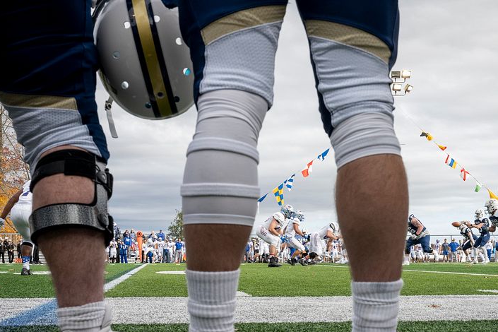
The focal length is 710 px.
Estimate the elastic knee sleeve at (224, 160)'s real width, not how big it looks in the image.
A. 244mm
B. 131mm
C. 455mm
B.
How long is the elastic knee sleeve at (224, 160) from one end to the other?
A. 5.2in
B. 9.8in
B.
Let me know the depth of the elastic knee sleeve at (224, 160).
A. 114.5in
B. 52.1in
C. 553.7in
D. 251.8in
B.
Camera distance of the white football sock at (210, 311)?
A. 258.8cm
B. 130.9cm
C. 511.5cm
B.
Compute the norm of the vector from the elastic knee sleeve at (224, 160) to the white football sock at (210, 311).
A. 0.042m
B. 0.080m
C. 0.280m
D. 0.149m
C.
